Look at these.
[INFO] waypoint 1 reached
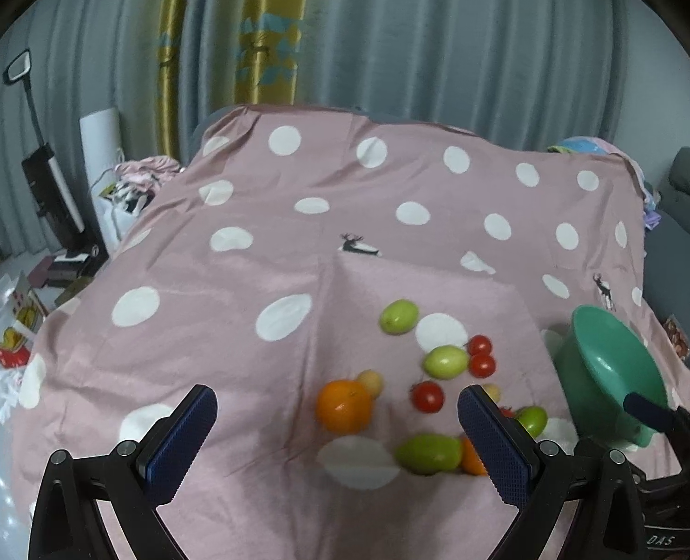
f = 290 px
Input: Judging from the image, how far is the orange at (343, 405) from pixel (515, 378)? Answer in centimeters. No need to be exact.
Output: approximately 20 cm
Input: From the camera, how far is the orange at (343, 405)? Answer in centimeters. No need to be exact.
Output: approximately 20 cm
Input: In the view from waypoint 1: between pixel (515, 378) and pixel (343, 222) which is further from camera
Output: pixel (343, 222)
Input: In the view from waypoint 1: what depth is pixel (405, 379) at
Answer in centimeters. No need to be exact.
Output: approximately 27 cm
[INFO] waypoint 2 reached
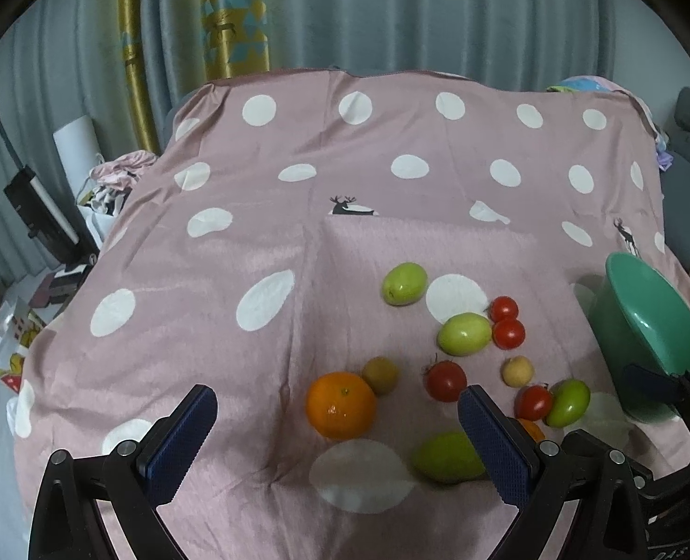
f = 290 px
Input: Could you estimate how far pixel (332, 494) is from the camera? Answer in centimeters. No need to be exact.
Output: approximately 12 cm
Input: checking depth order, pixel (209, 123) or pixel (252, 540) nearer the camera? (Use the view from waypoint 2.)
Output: pixel (252, 540)
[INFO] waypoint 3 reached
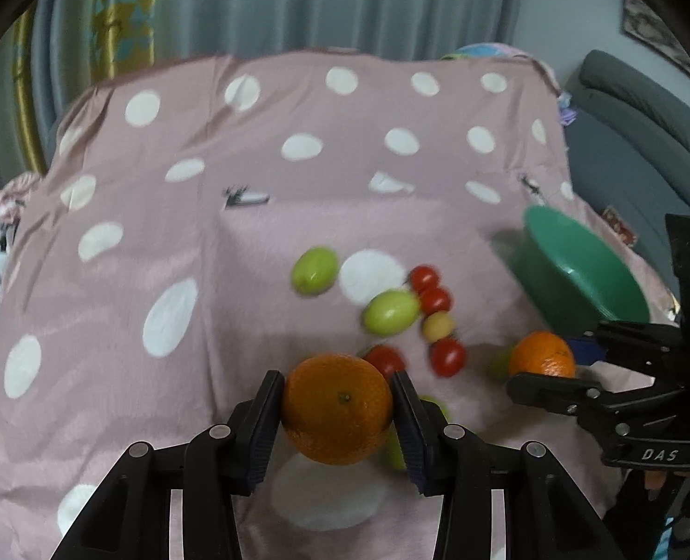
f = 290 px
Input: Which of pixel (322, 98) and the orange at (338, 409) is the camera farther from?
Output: pixel (322, 98)
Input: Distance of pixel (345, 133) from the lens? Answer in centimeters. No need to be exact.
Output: approximately 49 cm
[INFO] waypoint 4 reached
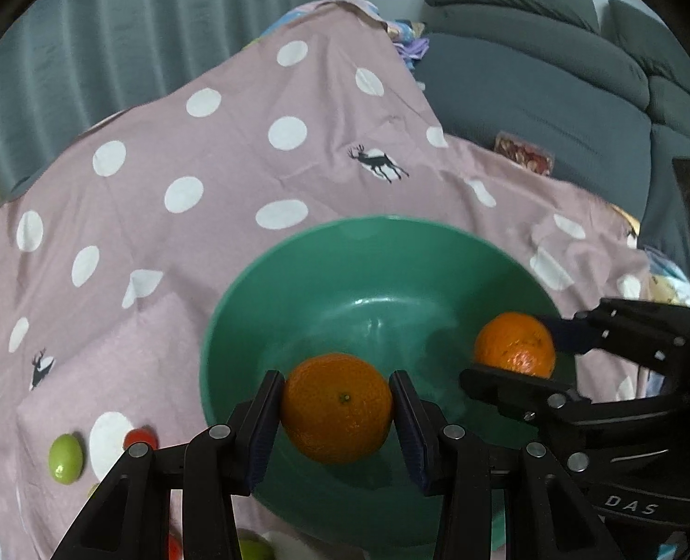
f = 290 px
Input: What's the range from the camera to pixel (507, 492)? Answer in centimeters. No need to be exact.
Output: approximately 6 cm
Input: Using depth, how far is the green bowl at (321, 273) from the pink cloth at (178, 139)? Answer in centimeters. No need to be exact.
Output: approximately 41 cm
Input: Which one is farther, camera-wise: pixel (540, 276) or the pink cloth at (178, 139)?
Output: the pink cloth at (178, 139)
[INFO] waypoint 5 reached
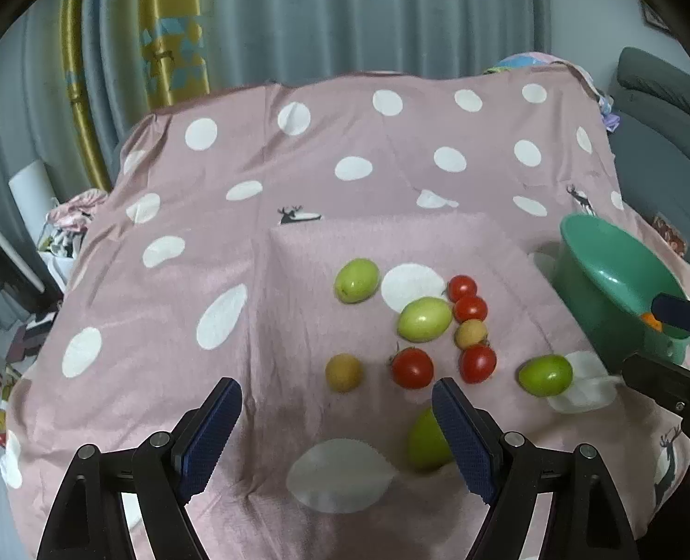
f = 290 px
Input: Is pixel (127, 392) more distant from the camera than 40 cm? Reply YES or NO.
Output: NO
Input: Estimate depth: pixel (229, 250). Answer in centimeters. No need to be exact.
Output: approximately 33 cm
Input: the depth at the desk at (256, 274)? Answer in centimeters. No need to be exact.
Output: approximately 26 cm
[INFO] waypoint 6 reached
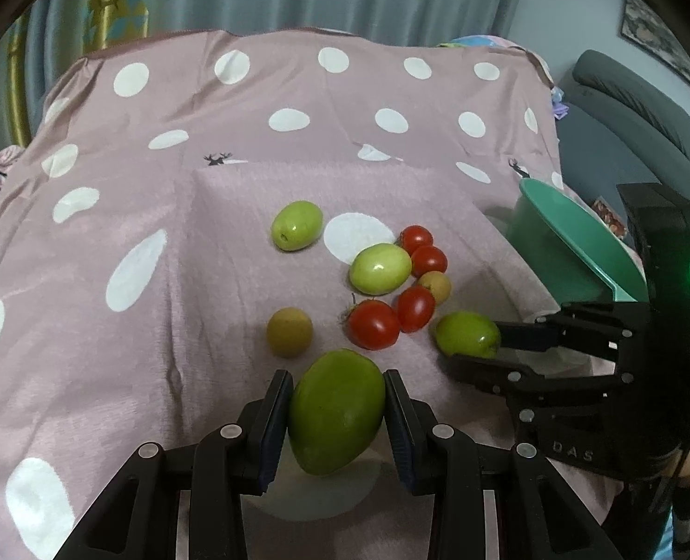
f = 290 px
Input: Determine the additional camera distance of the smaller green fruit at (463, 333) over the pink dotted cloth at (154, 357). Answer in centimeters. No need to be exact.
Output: approximately 4 cm
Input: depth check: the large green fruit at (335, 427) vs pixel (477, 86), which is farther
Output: pixel (477, 86)
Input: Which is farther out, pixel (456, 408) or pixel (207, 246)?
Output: pixel (207, 246)
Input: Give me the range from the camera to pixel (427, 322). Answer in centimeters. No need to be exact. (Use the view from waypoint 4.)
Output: approximately 23 cm
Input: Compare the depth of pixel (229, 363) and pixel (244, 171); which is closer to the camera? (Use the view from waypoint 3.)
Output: pixel (229, 363)
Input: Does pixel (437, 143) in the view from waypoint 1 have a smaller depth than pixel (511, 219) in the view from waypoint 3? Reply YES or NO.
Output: NO
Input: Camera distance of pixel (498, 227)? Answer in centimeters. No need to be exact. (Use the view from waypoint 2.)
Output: approximately 32 cm
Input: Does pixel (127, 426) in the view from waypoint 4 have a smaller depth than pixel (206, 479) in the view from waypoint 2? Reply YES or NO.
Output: NO
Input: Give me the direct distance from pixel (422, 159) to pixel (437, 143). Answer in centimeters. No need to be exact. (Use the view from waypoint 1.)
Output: approximately 6 cm
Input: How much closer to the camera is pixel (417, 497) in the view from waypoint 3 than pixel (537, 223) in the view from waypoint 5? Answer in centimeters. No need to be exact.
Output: 27 cm
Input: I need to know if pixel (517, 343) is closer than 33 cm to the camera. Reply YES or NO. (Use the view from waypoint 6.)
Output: YES
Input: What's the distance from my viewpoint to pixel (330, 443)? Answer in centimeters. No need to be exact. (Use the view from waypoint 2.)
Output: approximately 17 cm
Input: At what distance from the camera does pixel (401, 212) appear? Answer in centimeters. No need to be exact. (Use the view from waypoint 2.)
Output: approximately 39 cm
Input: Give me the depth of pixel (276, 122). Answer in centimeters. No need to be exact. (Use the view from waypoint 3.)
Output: approximately 46 cm
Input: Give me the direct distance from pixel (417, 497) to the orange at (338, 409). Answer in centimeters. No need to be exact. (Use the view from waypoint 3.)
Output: approximately 9 cm
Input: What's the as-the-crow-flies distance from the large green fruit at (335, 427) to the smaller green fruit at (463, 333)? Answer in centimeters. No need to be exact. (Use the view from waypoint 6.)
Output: approximately 10 cm
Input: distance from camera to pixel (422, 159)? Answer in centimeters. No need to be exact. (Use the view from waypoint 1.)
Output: approximately 59 cm
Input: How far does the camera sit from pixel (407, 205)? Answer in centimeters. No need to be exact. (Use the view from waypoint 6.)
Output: approximately 29 cm
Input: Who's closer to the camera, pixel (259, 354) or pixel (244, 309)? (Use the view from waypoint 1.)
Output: pixel (259, 354)
